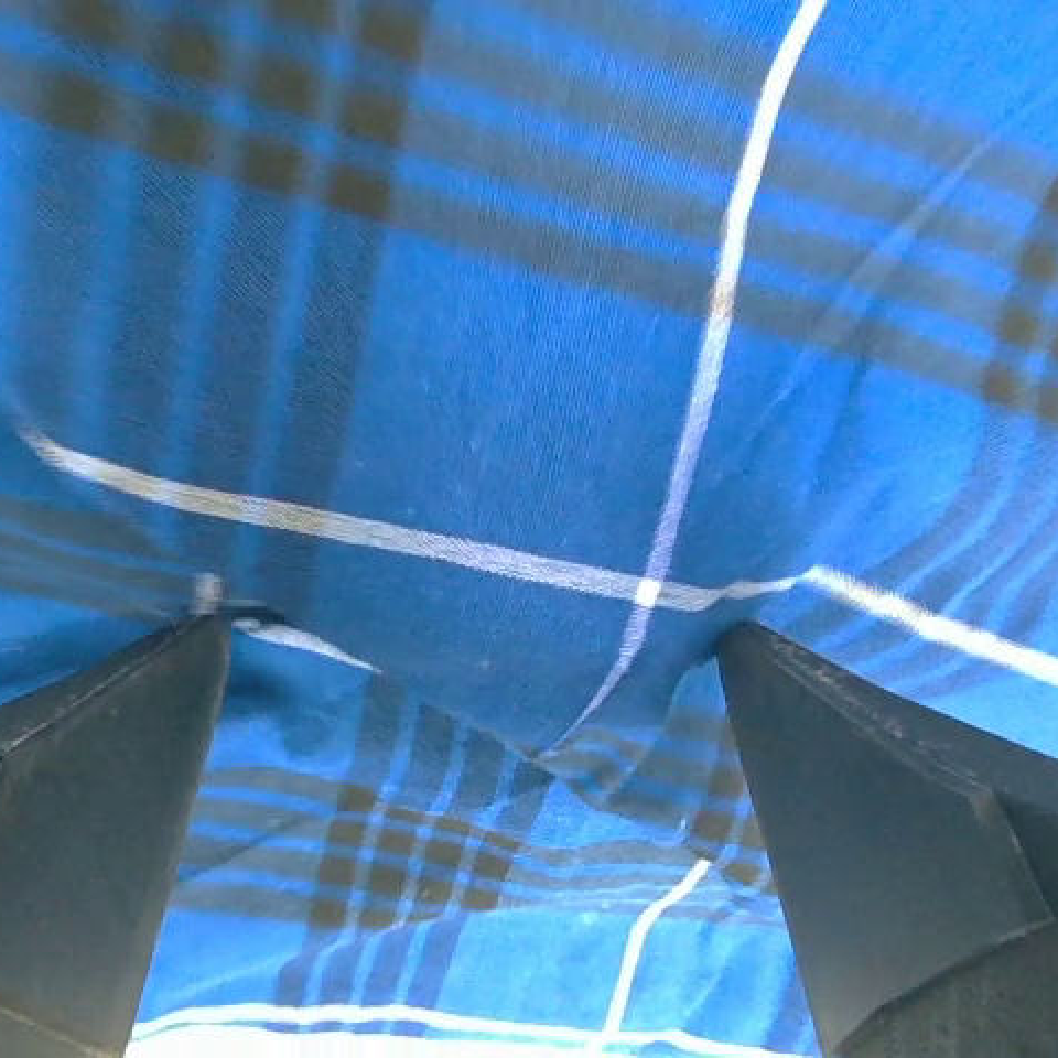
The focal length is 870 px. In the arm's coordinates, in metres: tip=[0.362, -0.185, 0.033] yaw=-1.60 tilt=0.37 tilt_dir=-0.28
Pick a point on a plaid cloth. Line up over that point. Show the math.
Plaid cloth: at (512, 342)
Going straight down, the gripper lands at: (470, 641)
Error right in the image ≈ 0.005 m
Error up in the image ≈ 0.056 m
Image right, in the arm's axes = (cos(yaw), sin(yaw)) = (cos(-1.60), sin(-1.60)) = (-0.029, -1.000)
Image up, in the arm's axes = (-sin(yaw), cos(yaw)) = (1.000, -0.029)
Move = error right · image right + error up · image up = 0.005 · (-0.029, -1.000) + 0.056 · (1.000, -0.029) = (0.056, -0.007) m
Target = tip + move = (0.362, -0.185) + (0.056, -0.007) = (0.418, -0.192) m
Length of the move = √(0.056² + (-0.007)²) = 0.056 m
Already lined up (within 0.02 m)? 0.056 ≥ 0.02, so no
